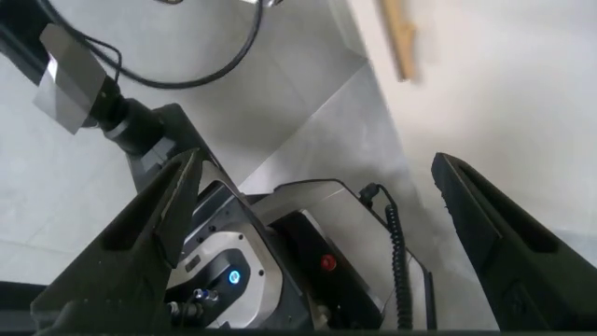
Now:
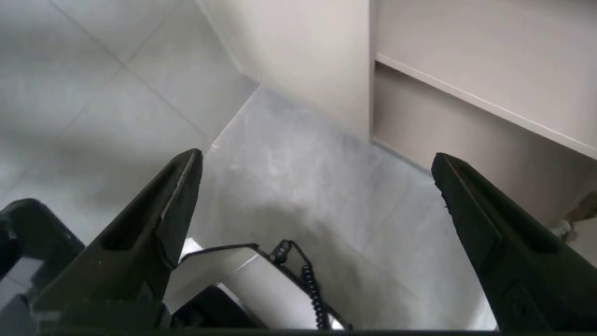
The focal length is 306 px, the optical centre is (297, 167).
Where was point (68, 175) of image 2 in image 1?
[198, 107]
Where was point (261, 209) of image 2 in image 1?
[352, 174]
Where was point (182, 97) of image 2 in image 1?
[295, 52]
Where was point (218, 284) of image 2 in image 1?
[302, 210]
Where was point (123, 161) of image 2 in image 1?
[239, 105]
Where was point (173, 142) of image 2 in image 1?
[281, 95]
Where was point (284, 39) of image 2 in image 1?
out of view
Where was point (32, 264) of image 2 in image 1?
[166, 144]
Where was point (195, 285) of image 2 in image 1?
[280, 211]
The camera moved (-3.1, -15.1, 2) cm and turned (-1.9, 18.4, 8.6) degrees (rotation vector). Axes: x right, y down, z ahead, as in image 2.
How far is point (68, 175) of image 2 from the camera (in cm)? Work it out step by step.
Match in image 1: (198, 107)
Lens distortion: small
Corrected for the turn = (198, 107) rotated by (1.9, -18.4, -8.6) degrees = (60, 111)
Parallax in y = 111 − 175 = -64 px
Pixels from centre = 111 − 167 = -56 px
Depth = (focal length × move down − pixels from centre × move ahead) / parallax = (306 × (-15.1) − (-56) × 2) / (-64) = (-4620.6 − (-112)) / (-64) = -4508.6 / (-64) = 70.4 cm
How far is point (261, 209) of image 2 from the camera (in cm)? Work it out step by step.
Match in image 1: (352, 174)
Lens distortion: small
Corrected for the turn = (352, 174) rotated by (1.9, -18.4, -8.6) degrees = (253, 163)
Parallax in y = 163 − 209 = -46 px
Pixels from centre = 163 − 167 = -4 px
Depth = (focal length × move down − pixels from centre × move ahead) / parallax = (306 × (-15.1) − (-4) × 2) / (-46) = (-4620.6 − (-8)) / (-46) = -4612.6 / (-46) = 100.3 cm
